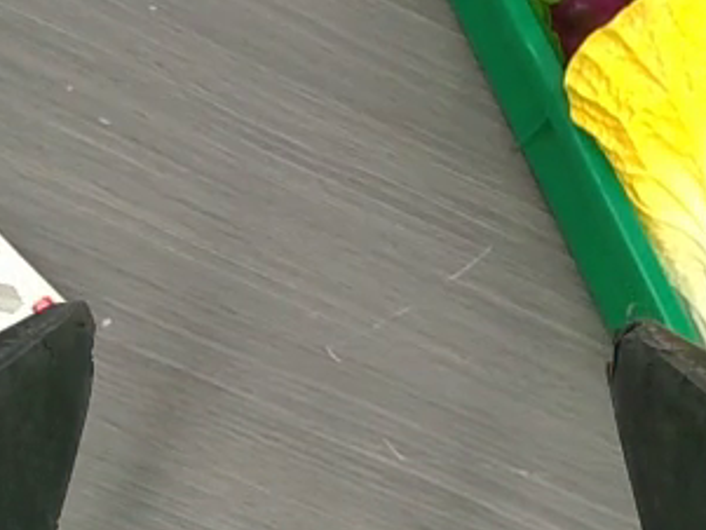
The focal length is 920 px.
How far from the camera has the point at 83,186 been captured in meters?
0.39

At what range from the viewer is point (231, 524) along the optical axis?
0.37m

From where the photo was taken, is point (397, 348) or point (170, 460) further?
point (397, 348)

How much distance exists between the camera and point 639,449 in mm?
134

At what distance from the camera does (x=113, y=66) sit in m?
0.41

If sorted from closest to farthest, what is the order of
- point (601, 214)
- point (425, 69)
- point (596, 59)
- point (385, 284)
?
1. point (596, 59)
2. point (601, 214)
3. point (385, 284)
4. point (425, 69)

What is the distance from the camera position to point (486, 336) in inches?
16.57

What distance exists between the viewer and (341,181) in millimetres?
425

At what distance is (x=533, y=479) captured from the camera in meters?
0.41

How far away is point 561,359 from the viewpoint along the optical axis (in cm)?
42.8

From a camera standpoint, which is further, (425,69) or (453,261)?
(425,69)

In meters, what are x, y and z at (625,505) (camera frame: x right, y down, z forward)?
(0.122, 0.107, 0.414)

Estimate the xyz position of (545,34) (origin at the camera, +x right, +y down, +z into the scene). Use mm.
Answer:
(86, -104, 407)

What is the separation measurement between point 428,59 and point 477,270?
0.368 ft

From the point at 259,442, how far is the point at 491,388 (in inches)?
4.23

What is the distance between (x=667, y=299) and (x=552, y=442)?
85mm

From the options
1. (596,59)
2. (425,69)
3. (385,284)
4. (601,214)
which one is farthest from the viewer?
(425,69)

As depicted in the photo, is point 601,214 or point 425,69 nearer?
point 601,214

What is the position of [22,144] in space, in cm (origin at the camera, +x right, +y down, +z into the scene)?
(-14.1, -5.2, 39.0)

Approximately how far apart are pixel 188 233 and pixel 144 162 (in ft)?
0.12

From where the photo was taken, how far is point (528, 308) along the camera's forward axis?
43.1 cm

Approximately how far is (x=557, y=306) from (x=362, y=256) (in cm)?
9.7

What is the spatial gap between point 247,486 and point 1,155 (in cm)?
17.2
